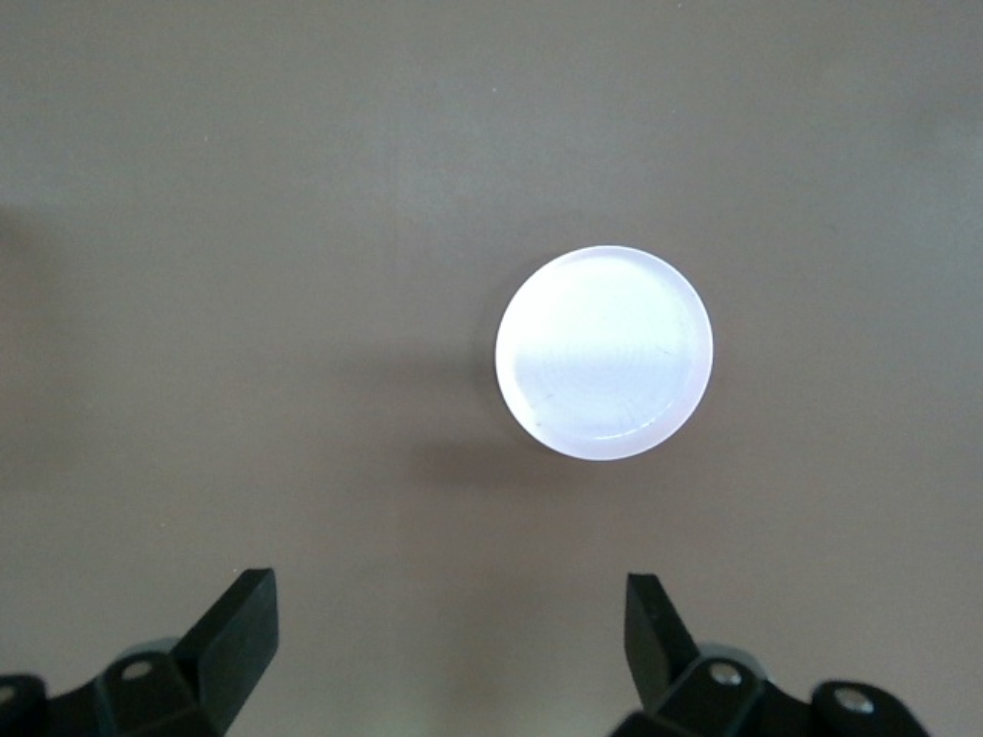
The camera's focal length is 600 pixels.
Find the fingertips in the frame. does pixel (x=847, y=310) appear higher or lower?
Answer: higher
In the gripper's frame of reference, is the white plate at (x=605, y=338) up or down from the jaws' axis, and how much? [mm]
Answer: 47 up
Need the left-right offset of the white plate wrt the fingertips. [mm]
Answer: 109 to the right
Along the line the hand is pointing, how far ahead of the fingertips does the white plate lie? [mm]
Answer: 355
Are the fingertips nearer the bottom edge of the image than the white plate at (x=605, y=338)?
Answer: yes
